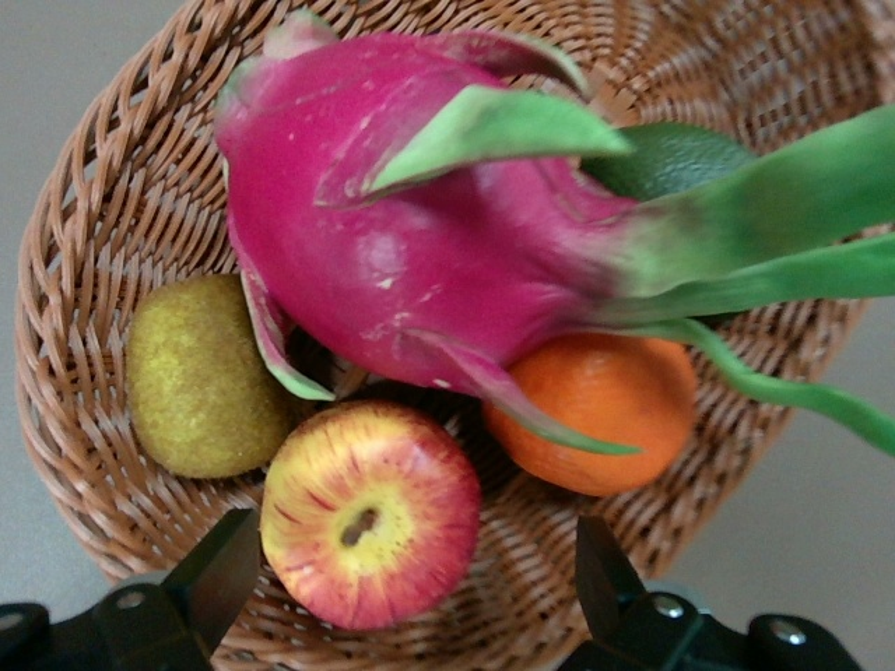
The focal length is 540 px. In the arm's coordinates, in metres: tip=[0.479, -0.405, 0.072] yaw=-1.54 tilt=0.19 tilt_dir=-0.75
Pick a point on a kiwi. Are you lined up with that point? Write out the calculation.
Kiwi: at (213, 415)
Where the gripper would land: (417, 546)
Error right in the picture ≈ -0.062 m
Error up in the picture ≈ 0.041 m
Picture right, in the arm's axes = (cos(yaw), sin(yaw)) = (cos(-1.54), sin(-1.54)) = (0.031, -1.000)
Picture up, in the arm's axes = (-sin(yaw), cos(yaw)) = (1.000, 0.031)
Move = error right × picture right + error up × picture up = -0.062 × (0.031, -1.000) + 0.041 × (1.000, 0.031) = (0.039, 0.063) m
Goal = tip + move = (0.479, -0.405) + (0.039, 0.063) = (0.518, -0.342) m
Length of the move = √(0.039² + 0.063²) = 0.074 m
Lined up (within 0.02 m)? 0.074 ≥ 0.02, so no
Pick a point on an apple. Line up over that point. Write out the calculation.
Apple: at (371, 503)
Where the gripper would land: (417, 546)
Error right in the picture ≈ -0.015 m
Error up in the picture ≈ 0.013 m
Picture right, in the arm's axes = (cos(yaw), sin(yaw)) = (cos(-1.54), sin(-1.54)) = (0.031, -1.000)
Picture up, in the arm's axes = (-sin(yaw), cos(yaw)) = (1.000, 0.031)
Move = error right × picture right + error up × picture up = -0.015 × (0.031, -1.000) + 0.013 × (1.000, 0.031) = (0.013, 0.015) m
Goal = tip + move = (0.479, -0.405) + (0.013, 0.015) = (0.492, -0.390) m
Length of the move = √(0.013² + 0.015²) = 0.01985 m
Lined up before moving (within 0.02 m)? 0.01985 < 0.02, so yes
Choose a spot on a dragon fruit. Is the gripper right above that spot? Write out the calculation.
Dragon fruit: at (414, 215)
Where the gripper would land: (417, 546)
Error right in the picture ≈ -0.002 m
Error up in the picture ≈ 0.090 m
Picture right, in the arm's axes = (cos(yaw), sin(yaw)) = (cos(-1.54), sin(-1.54)) = (0.031, -1.000)
Picture up, in the arm's axes = (-sin(yaw), cos(yaw)) = (1.000, 0.031)
Move = error right × picture right + error up × picture up = -0.002 × (0.031, -1.000) + 0.090 × (1.000, 0.031) = (0.090, 0.005) m
Goal = tip + move = (0.479, -0.405) + (0.090, 0.005) = (0.569, -0.400) m
Length of the move = √(0.090² + 0.005²) = 0.090 m
Lined up (within 0.02 m)? 0.090 ≥ 0.02, so no
